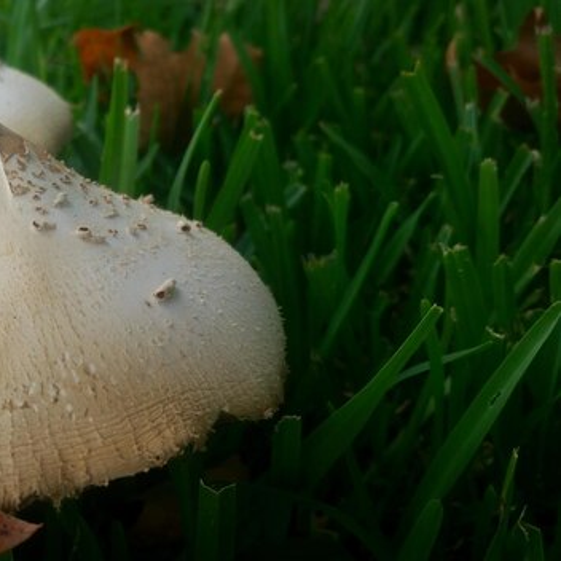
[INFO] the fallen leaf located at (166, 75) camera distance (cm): 55.5
